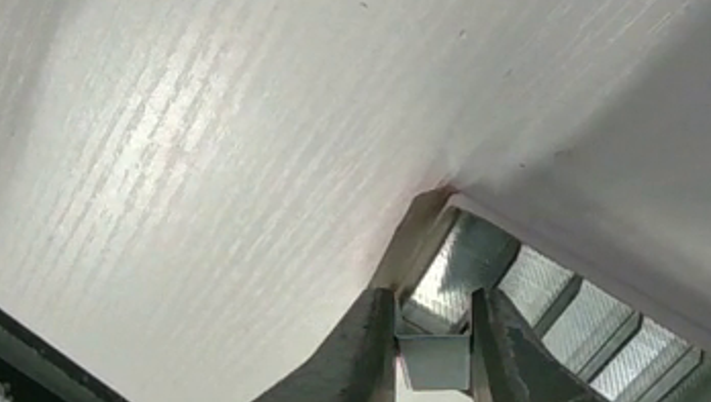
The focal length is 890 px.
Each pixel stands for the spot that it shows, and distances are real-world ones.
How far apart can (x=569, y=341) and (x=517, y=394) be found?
3.11 inches

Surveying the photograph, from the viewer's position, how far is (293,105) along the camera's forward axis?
0.17 m

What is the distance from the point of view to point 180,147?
0.18 m

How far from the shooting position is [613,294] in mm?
157

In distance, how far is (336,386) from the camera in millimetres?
98

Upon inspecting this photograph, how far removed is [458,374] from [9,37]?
112mm

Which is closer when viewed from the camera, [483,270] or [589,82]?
[589,82]

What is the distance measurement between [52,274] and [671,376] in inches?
5.97

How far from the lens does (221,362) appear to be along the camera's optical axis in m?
0.22

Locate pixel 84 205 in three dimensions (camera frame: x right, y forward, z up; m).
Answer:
(-0.061, 0.207, -0.001)

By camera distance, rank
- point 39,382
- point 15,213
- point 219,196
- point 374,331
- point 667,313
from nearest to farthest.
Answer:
point 374,331, point 667,313, point 219,196, point 15,213, point 39,382

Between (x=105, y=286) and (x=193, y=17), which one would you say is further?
(x=105, y=286)

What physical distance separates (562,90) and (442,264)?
1.65 inches

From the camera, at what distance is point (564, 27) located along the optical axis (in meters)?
0.14

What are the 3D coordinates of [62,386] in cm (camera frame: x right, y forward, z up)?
(-8.4, 26.4, -5.4)

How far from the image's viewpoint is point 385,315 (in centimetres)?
12.9

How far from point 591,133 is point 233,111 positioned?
2.70 inches

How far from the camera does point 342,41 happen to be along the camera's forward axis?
0.501 feet

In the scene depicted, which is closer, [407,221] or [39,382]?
[407,221]

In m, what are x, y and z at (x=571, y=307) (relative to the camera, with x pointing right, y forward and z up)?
(0.041, 0.163, -0.020)

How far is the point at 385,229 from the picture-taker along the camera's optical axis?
17.4 cm

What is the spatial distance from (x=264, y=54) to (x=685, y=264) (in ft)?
0.27

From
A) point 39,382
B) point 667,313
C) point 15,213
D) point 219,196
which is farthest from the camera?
point 39,382
